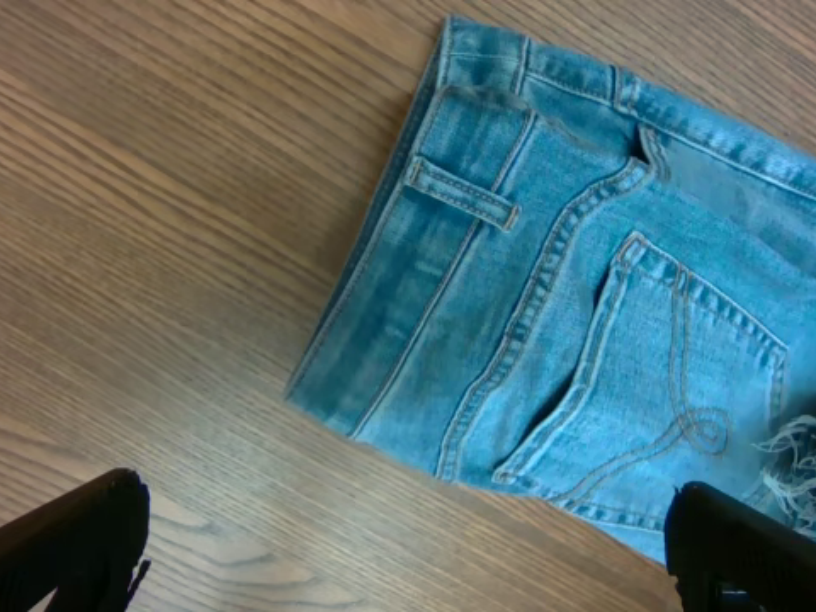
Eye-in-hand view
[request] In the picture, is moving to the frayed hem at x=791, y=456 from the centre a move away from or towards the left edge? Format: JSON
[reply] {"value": "away from"}
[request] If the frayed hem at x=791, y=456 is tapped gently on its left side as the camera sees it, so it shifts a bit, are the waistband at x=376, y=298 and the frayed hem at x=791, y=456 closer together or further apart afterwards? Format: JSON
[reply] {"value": "further apart"}
